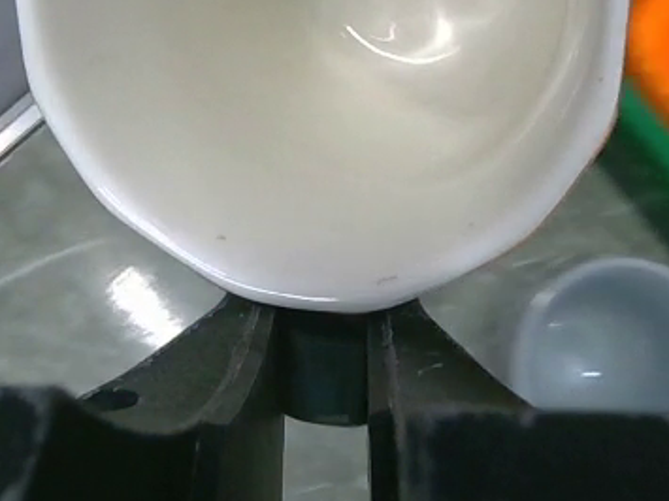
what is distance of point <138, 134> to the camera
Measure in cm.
10.2 cm

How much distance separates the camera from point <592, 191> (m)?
0.375 m

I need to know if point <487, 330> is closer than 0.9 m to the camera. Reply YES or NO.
YES

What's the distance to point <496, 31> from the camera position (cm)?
10.8 cm

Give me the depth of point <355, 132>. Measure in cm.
11.5 cm

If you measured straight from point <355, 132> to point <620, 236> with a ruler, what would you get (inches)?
11.7 in

